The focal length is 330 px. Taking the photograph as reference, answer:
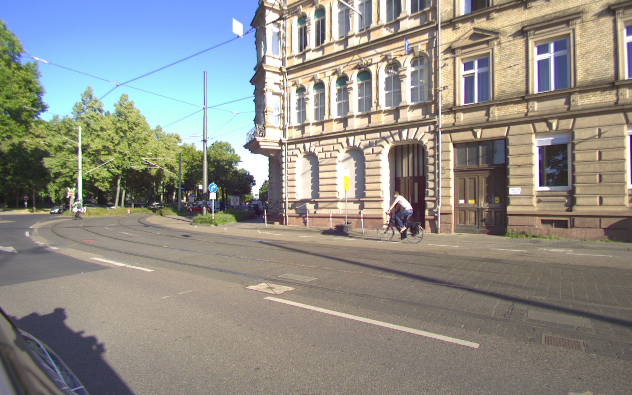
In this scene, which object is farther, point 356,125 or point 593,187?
point 356,125

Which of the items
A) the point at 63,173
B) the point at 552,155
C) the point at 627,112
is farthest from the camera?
the point at 63,173

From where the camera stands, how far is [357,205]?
17.0m

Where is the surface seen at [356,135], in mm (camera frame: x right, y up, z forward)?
(2362, 3040, 16969)

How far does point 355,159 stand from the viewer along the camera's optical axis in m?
17.3

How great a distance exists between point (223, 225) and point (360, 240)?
1077 centimetres

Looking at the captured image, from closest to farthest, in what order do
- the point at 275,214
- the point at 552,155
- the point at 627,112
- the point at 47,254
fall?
1. the point at 47,254
2. the point at 627,112
3. the point at 552,155
4. the point at 275,214

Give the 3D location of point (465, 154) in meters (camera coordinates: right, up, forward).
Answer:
(7.55, 1.98, 16.03)

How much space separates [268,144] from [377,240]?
10.8 m

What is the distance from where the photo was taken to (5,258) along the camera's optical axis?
779cm

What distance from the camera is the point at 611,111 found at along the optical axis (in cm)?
1130

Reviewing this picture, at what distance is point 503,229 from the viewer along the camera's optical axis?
1334 cm

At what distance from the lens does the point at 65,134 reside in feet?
150

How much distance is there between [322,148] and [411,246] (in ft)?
32.3

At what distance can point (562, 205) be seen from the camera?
12.1m

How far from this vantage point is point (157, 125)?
238 ft

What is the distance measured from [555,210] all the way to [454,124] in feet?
16.3

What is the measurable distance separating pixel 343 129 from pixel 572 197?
1010 cm

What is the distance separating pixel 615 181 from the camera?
11201mm

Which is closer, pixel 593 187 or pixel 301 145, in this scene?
pixel 593 187

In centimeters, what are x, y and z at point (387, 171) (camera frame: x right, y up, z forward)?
(384, 119, 1649)

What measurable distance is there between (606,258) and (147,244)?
12018 millimetres

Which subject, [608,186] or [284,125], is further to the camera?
[284,125]
